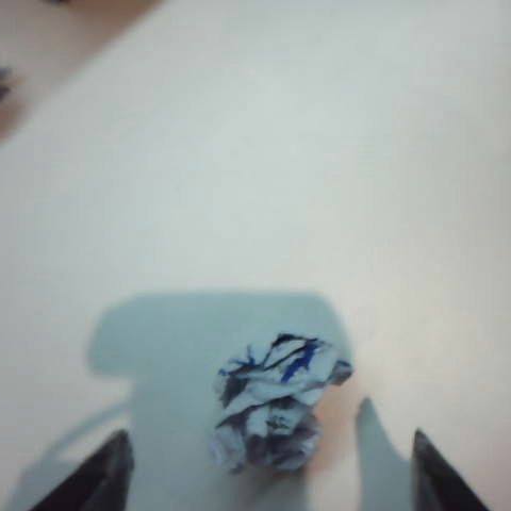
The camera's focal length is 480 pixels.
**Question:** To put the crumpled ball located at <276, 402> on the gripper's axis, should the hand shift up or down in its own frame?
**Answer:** down

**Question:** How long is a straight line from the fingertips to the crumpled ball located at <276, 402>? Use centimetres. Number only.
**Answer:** 3.8

